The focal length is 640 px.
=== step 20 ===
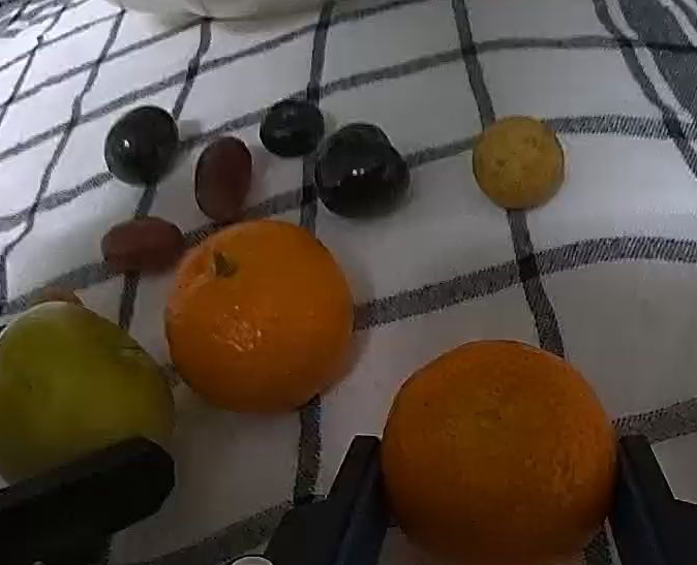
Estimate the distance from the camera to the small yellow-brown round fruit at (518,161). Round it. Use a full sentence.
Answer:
Seen from the camera, the small yellow-brown round fruit at (518,161) lies at a depth of 17 centimetres.
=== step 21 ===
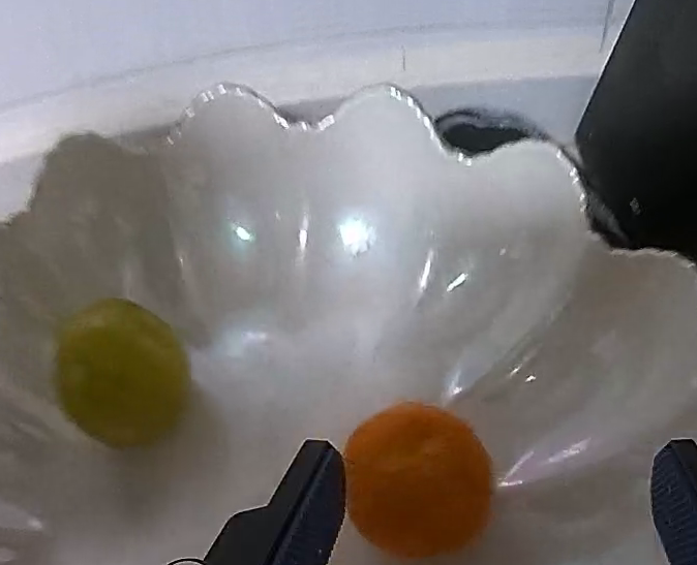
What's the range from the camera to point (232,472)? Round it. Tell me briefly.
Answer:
Point (232,472) sits 21 centimetres from the camera.
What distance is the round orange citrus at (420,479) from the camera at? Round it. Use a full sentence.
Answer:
The distance between the lens and the round orange citrus at (420,479) is 16 centimetres.
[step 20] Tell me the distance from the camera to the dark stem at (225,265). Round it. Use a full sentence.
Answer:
The dark stem at (225,265) is at a depth of 14 centimetres.
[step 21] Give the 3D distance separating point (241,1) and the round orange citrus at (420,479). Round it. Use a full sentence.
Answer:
Going straight from point (241,1) to the round orange citrus at (420,479) covers 20 centimetres.
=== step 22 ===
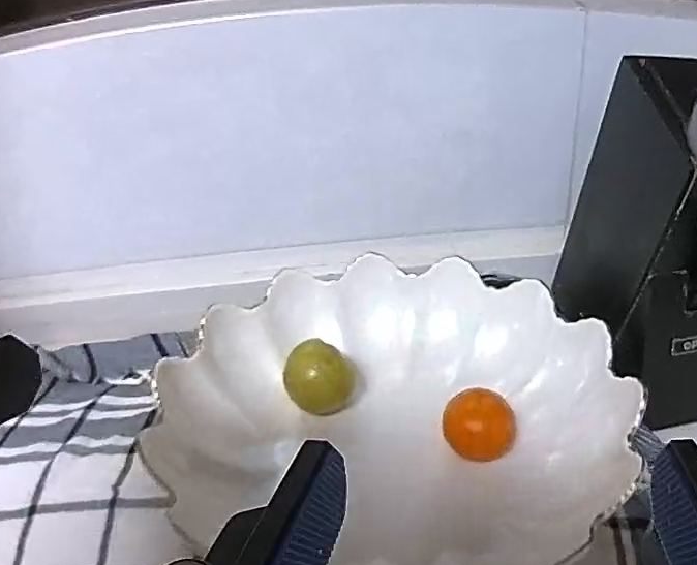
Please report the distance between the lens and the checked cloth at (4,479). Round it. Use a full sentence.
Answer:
The checked cloth at (4,479) appears at a camera distance of 39 centimetres.
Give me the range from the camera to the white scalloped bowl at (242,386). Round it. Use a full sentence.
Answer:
Relative to the camera, the white scalloped bowl at (242,386) sits at a depth of 42 centimetres.
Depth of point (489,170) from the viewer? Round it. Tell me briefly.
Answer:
Looking through the camera, point (489,170) is about 49 centimetres away.
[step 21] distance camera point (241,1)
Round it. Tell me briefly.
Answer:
The range from the camera to point (241,1) is 25 centimetres.
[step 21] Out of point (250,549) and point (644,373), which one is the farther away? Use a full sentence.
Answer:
Of point (250,549) and point (644,373), the one with the larger depth is point (644,373).
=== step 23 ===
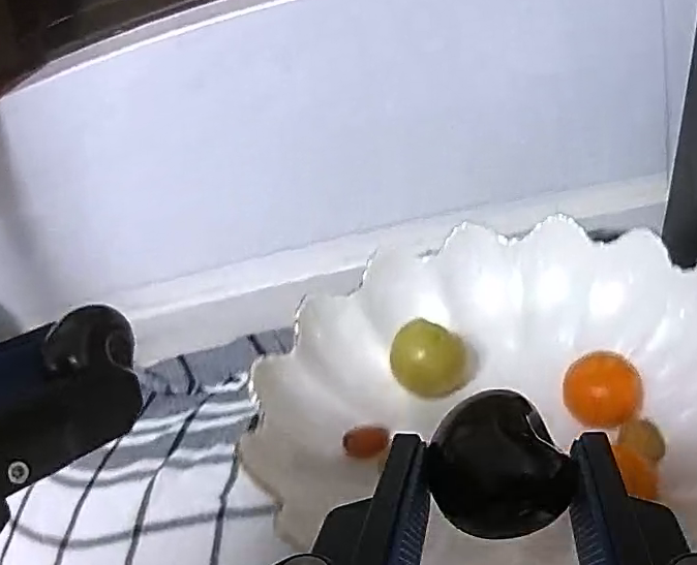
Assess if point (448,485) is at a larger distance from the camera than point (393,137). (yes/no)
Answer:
no
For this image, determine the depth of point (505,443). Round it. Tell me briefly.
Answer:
Point (505,443) lies at roughly 11 centimetres from the camera.
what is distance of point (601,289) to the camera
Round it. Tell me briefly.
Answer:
The range from the camera to point (601,289) is 39 centimetres.
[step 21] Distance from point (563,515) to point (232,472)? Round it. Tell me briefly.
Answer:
Point (232,472) and point (563,515) are 11 centimetres apart.
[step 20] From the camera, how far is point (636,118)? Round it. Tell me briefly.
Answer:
The camera depth at point (636,118) is 19 centimetres.
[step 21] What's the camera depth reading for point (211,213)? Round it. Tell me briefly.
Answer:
Point (211,213) has a depth from the camera of 24 centimetres.
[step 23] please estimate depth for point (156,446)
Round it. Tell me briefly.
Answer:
Point (156,446) appears at a camera distance of 44 centimetres.
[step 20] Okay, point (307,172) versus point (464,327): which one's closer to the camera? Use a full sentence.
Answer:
Out of point (307,172) and point (464,327), closest to the camera is point (464,327).
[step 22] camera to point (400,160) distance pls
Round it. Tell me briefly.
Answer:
The camera depth at point (400,160) is 48 centimetres.
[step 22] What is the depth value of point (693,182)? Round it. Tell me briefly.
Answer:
Point (693,182) is at a depth of 28 centimetres.
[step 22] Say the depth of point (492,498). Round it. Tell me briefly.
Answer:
The z-distance from the camera to point (492,498) is 35 centimetres.
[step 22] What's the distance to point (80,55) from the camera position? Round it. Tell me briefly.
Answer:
Measured from the camera, point (80,55) is 42 centimetres away.
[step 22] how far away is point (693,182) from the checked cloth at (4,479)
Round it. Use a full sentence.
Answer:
As the crow flies, the checked cloth at (4,479) to point (693,182) is 47 centimetres.
